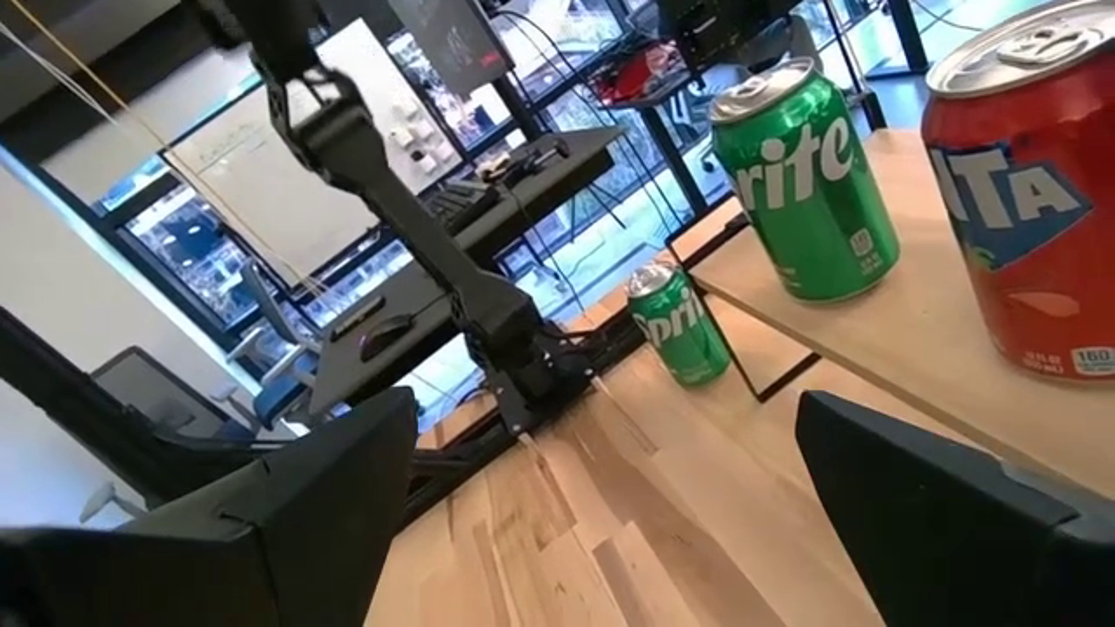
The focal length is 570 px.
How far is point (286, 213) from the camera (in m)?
3.068
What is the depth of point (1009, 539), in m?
0.062
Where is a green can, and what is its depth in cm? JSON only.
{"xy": [788, 148], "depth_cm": 27.2}
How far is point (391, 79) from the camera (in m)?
2.980
